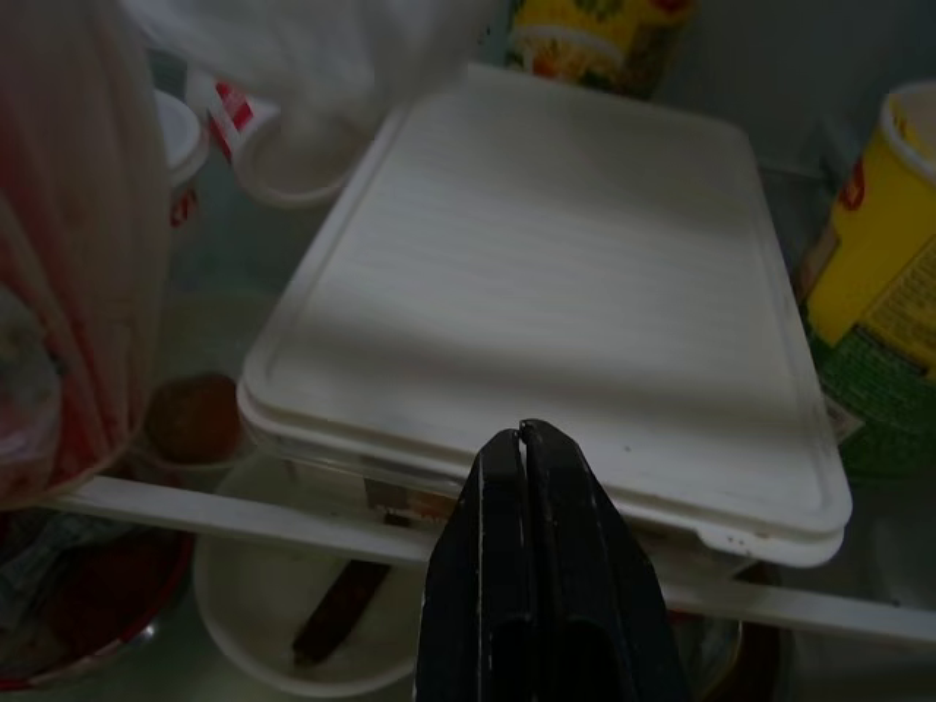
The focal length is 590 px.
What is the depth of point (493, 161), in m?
0.262
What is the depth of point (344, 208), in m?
0.228
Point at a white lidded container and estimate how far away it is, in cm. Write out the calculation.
Position in the image: (541, 265)
Edges: (315, 240), (810, 360)
Span in pixels = sqrt((810 - 315)^2 + (360 - 240)^2) = 509 px
True span: about 18.3 cm
Depth = focal length * true span / span in pixels = 590 * 18.3 / 509 = 21.2 cm
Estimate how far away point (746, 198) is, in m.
0.273
